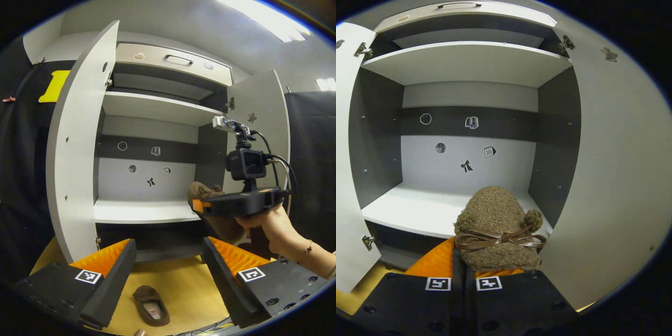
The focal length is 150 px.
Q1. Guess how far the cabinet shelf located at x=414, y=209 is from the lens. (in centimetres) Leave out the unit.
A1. 31.1

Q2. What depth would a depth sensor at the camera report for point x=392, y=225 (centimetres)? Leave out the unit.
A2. 23.3

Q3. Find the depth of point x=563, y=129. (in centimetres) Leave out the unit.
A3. 33.7

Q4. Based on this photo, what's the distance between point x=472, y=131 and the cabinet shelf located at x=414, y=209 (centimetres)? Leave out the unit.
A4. 32.9

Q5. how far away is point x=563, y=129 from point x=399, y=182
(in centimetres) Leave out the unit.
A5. 56.3

